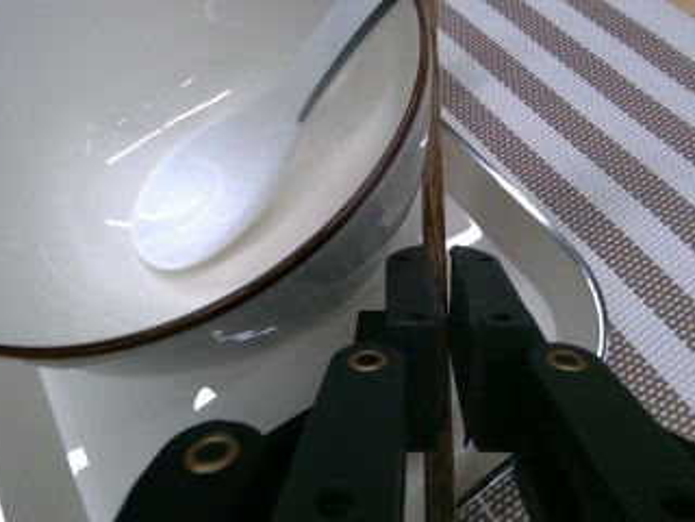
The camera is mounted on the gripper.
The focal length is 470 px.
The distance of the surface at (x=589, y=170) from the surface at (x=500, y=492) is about 0.102 m.
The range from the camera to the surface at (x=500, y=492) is 0.103 m.
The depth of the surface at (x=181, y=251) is 0.134 m.
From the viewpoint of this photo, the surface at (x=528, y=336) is 0.074 m away.
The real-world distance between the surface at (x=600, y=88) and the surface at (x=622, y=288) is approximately 0.075 m.
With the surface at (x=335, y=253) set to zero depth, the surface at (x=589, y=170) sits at 0.068 m.
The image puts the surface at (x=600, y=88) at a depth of 0.158 m.
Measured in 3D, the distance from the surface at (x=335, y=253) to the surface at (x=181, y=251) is 0.071 m.
